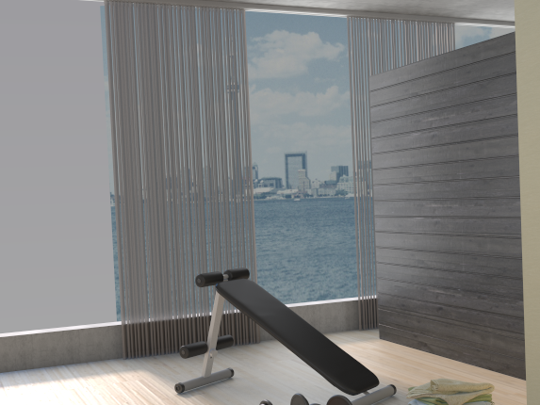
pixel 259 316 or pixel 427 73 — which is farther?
pixel 427 73

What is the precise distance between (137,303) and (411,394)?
2848 mm

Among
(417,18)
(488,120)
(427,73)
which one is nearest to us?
(488,120)

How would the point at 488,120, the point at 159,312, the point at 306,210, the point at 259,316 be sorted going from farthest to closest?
1. the point at 306,210
2. the point at 159,312
3. the point at 488,120
4. the point at 259,316

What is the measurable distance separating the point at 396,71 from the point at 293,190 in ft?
98.2

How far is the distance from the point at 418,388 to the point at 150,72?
348cm

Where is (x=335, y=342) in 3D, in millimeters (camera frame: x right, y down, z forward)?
(534, 1135, 6728)

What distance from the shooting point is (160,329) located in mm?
6603

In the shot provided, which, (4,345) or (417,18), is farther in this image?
(417,18)

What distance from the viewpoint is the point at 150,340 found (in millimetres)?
6649

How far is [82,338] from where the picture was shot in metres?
6.47

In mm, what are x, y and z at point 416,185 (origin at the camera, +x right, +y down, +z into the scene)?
(1083, -130, 6142)

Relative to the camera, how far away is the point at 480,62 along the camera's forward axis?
17.5 feet

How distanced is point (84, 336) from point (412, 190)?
272 centimetres

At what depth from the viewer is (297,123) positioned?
1426 inches

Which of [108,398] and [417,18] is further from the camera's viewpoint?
[417,18]

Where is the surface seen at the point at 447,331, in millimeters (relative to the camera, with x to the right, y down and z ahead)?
(1255, 913, 5820)

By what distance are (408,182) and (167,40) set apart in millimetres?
2178

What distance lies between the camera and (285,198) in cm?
3637

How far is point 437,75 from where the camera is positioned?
19.1 ft

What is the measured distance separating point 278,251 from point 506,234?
103 feet

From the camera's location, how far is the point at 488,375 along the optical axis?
5.22 metres

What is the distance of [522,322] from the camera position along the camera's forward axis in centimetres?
502
